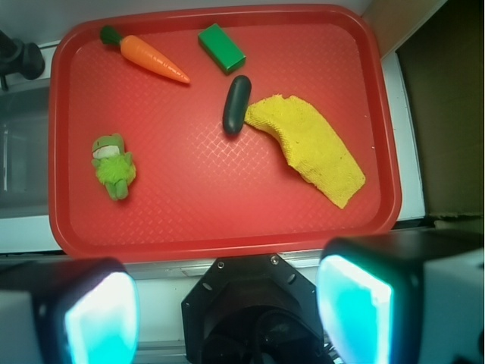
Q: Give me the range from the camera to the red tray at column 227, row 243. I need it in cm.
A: 27.5 cm, roughly.
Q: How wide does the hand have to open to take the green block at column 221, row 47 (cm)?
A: Around 3.3 cm across.
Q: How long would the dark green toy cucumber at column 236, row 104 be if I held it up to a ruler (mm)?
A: I'd say 70 mm.
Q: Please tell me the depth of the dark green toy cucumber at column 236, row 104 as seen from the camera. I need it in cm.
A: The dark green toy cucumber at column 236, row 104 sits about 27.5 cm away.
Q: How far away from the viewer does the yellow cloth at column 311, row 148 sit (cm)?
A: Its depth is about 26.5 cm.
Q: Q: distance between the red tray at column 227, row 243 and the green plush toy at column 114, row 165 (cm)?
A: They're about 14.6 cm apart.
